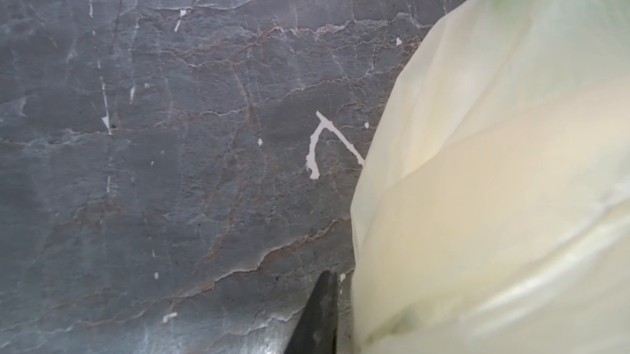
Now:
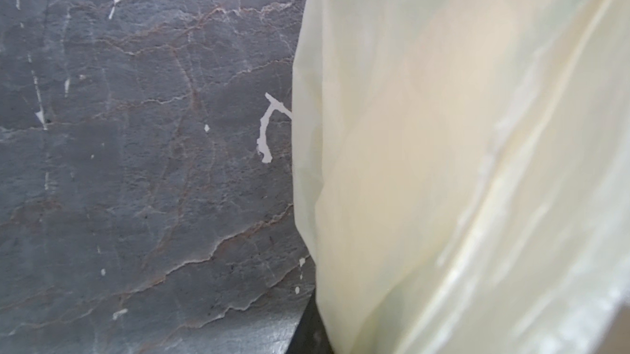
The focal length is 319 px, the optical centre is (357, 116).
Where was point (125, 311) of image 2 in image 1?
[174, 314]
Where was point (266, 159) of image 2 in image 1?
[314, 175]
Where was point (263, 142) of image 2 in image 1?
[312, 158]
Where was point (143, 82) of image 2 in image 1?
[203, 94]
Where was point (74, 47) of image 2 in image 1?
[141, 57]
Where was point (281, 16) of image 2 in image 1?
[334, 38]
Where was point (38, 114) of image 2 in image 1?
[104, 119]
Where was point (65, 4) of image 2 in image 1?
[135, 14]
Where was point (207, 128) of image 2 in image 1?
[260, 142]
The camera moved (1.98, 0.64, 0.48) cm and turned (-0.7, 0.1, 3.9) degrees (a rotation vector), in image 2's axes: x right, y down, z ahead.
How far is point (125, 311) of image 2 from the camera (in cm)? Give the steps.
In image 1: (174, 314)
Lens distortion: small, but non-square pixels can throw off triangulation
Depth ≈ 11.2 cm
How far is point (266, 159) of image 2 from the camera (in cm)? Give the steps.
In image 1: (314, 175)
Lens distortion: small
With the camera's turn undone = (314, 175) rotated by (0.7, -0.1, -3.9) degrees = (318, 174)
Parallax in x = 318 − 266 = 52 px
Pixels from centre = 318 − 357 = -39 px
Depth = (focal length × move right − pixels from centre × move ahead) ÷ parallax = (319 × 1.98 − (-39) × 0.48) ÷ 52 = (631.62 − (-18.72)) ÷ 52 = 650.34 ÷ 52 = 12.5 cm
